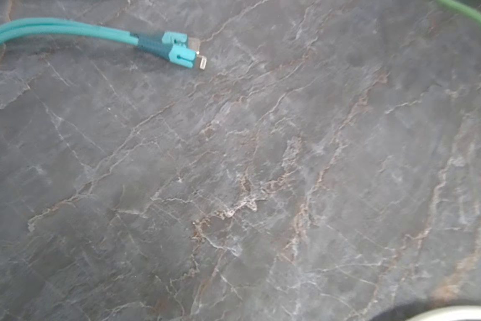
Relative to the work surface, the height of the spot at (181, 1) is 0.0in.
